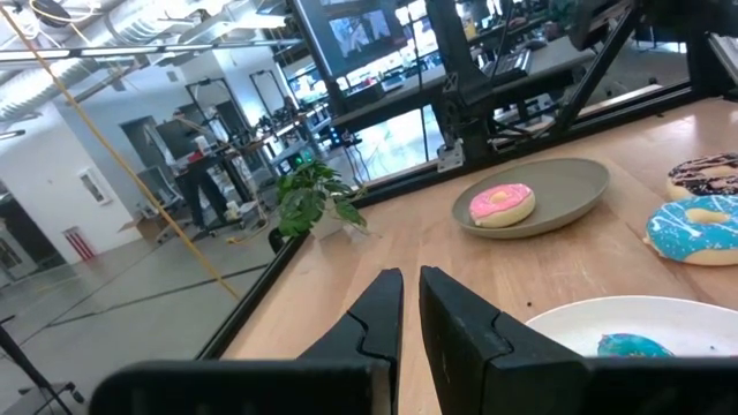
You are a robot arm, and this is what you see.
1. After a 180-degree roll of the camera about its lens axis, is the leafy plant at column 314, row 185 pictured to the left or right of the chocolate sprinkled donut at column 703, row 183?
right
2. Pushing the pink donut at column 505, row 197 in a straight line until it touches the leafy plant at column 314, row 185: which way does the pink donut at column 505, row 197 travel in the camera's view, right or left?
left
